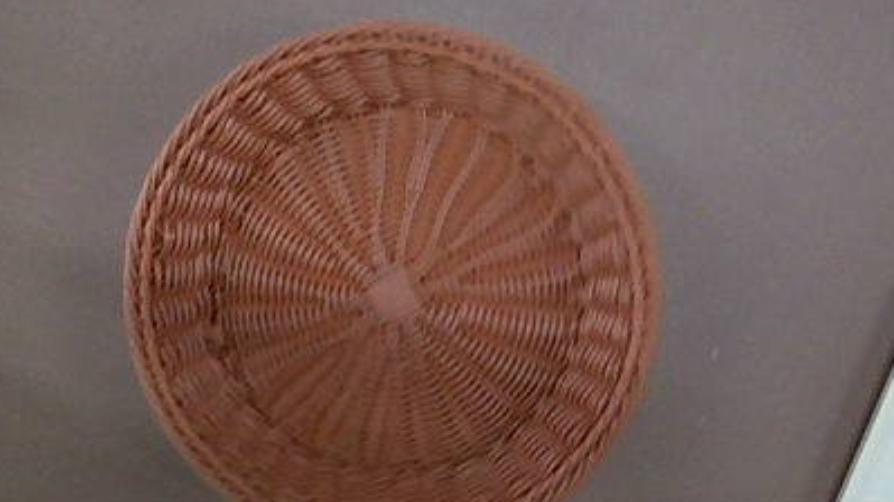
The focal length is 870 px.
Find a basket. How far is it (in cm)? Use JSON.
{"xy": [393, 285], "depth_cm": 51.7}
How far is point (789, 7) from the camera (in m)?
0.480
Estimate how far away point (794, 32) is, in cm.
48.2
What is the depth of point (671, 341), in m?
0.520
